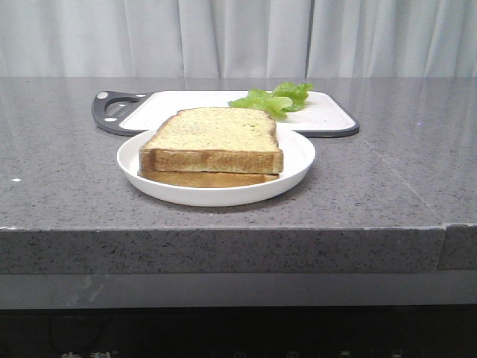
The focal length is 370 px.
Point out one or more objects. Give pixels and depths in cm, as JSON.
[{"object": "green lettuce leaf", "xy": [291, 96], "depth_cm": 53.7}, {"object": "white round plate", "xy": [298, 154], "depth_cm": 37.2}, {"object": "white pleated curtain", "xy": [39, 38], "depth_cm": 81.9}]
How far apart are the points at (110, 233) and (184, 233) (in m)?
0.052
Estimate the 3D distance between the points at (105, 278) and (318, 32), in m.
0.710
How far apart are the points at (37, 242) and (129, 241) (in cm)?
6.5
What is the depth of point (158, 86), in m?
0.853
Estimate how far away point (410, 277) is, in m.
0.303
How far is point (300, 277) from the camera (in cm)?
30.2
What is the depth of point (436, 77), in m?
0.848
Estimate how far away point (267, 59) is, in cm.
84.6
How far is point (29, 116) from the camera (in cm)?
88.4
